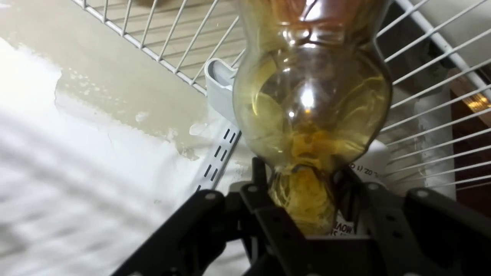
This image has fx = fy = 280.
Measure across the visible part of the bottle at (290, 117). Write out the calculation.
True size ≈ 7.7 cm
Edges: (236, 117), (385, 117)
Size in the image = 385 - 236 = 149 px
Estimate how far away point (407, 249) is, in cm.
8.1
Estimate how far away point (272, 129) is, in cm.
13.9
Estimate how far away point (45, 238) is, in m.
0.276
